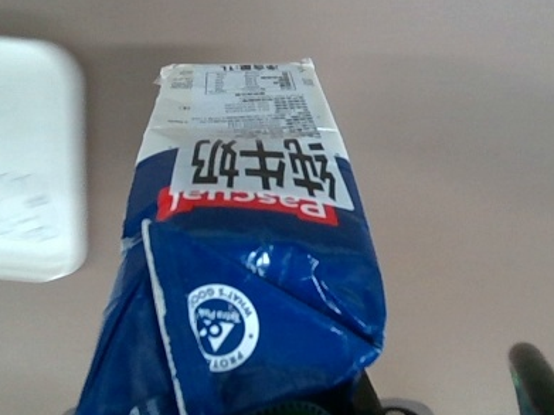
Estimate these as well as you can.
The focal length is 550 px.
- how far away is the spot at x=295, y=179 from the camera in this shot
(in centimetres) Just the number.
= 14
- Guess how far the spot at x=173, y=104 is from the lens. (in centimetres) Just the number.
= 19
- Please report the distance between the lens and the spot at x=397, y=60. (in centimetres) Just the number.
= 43
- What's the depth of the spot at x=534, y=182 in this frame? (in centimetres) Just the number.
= 47
